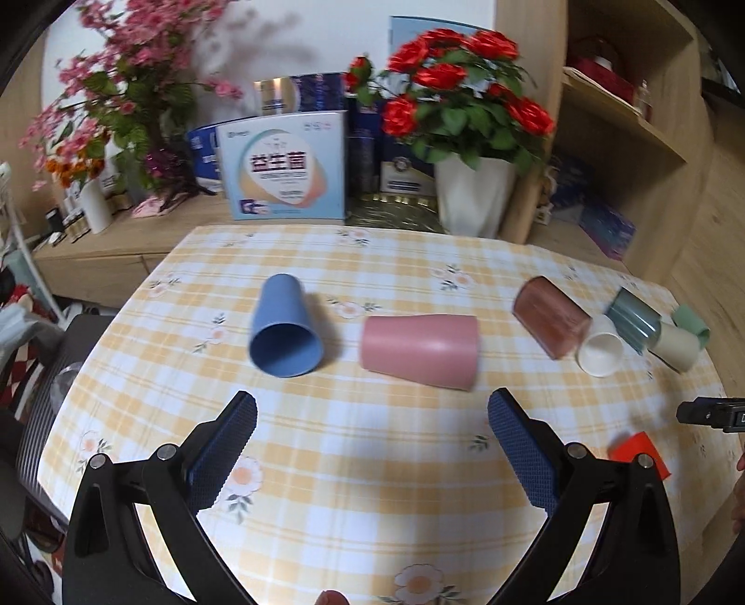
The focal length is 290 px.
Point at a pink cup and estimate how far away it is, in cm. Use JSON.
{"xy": [425, 349], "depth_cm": 24.2}
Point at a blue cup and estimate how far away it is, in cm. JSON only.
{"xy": [285, 345], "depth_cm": 29.8}
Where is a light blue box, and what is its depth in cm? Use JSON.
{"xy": [283, 164], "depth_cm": 51.5}
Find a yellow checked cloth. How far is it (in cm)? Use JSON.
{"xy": [376, 488], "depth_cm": 20.2}
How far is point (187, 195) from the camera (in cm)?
74.2
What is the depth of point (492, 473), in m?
0.21
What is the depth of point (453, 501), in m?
0.19
